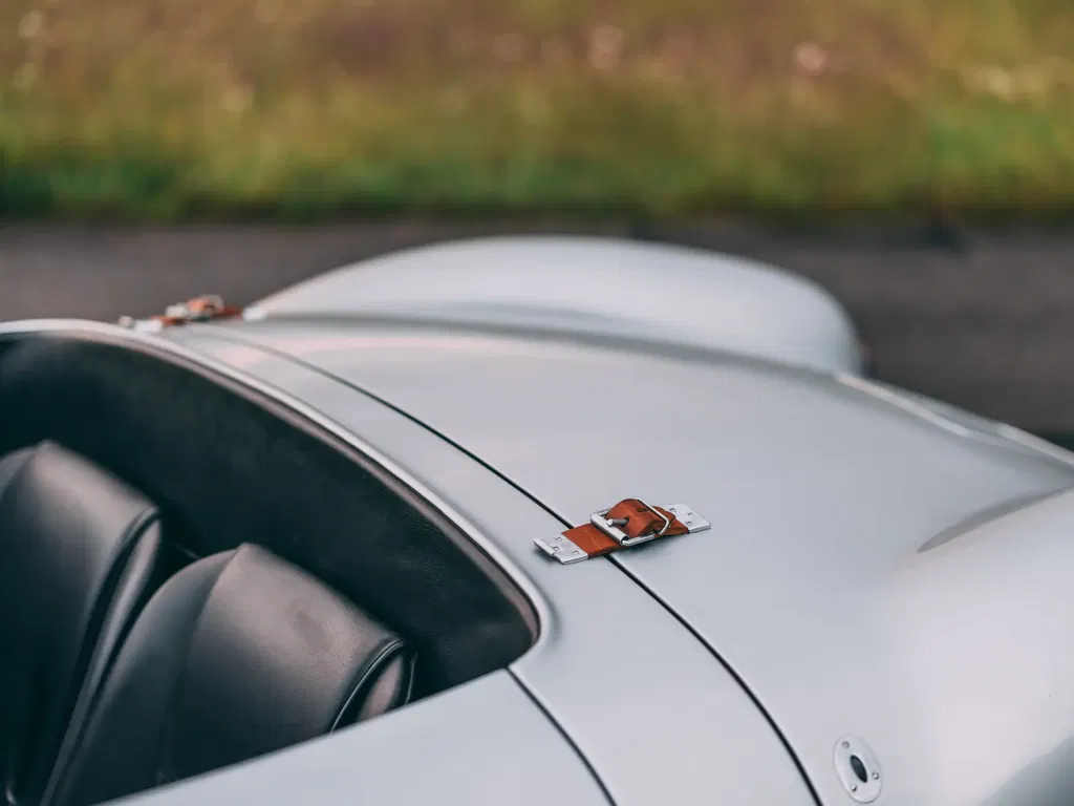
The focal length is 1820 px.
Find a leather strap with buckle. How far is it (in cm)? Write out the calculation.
Position in the image: (622, 529)
Endpoints: (540, 548), (704, 518)
Size in pixels = √((704 − 540)² + (548 − 518)²) = 167 px
True size ≈ 12.9 cm
Distance from the camera = focal length × true size / size in pixels = 1820 × 12.9 / 167 = 140.6 cm
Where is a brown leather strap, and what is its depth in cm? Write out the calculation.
Position in the image: (631, 527)
Endpoints: (568, 539), (673, 515)
Size in pixels = √((673 − 568)² + (539 − 515)²) = 108 px
True size ≈ 8.4 cm
Distance from the camera = focal length × true size / size in pixels = 1820 × 8.4 / 108 = 141.6 cm
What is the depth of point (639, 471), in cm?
152.5
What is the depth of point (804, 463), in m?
1.595
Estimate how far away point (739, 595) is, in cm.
137.6
